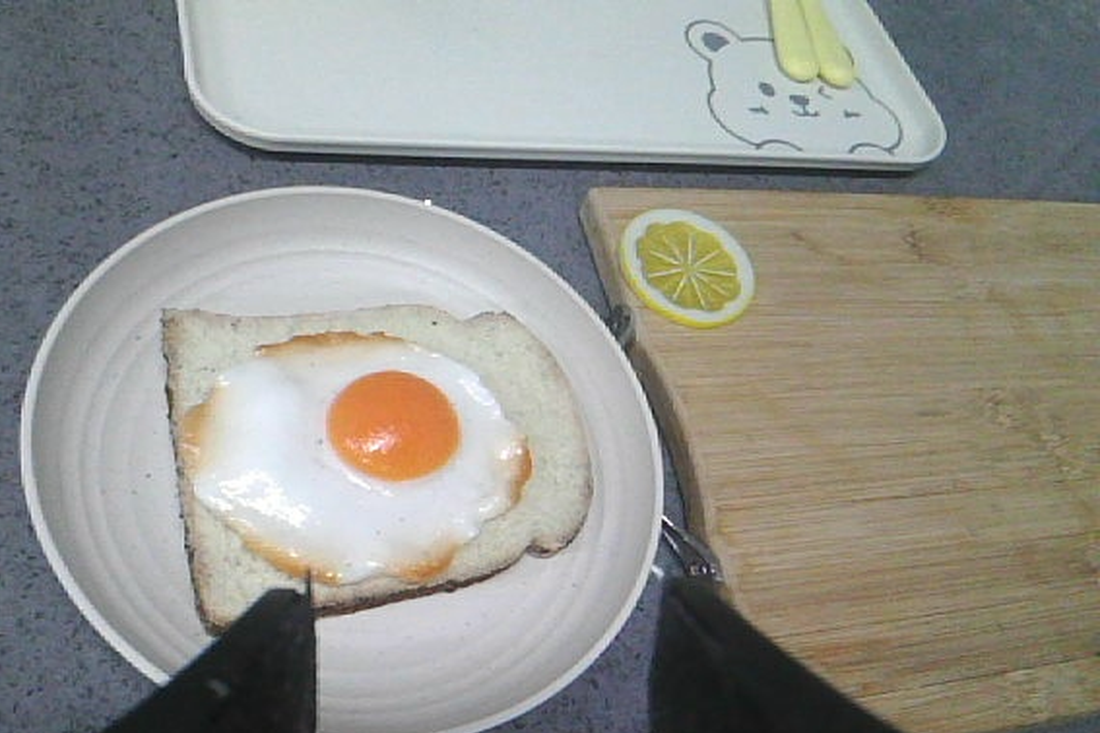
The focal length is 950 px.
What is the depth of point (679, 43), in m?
0.491
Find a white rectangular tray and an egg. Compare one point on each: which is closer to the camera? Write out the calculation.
White rectangular tray: pixel (468, 78), depth ≈ 43.4 cm
Egg: pixel (355, 454), depth ≈ 29.3 cm
Comparison: 29.3 < 43.4
Closer to the camera: egg
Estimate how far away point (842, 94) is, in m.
0.506
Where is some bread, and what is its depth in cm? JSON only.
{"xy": [204, 344], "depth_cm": 30.4}
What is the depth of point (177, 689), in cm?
8.9
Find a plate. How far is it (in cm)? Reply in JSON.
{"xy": [425, 669], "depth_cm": 28.6}
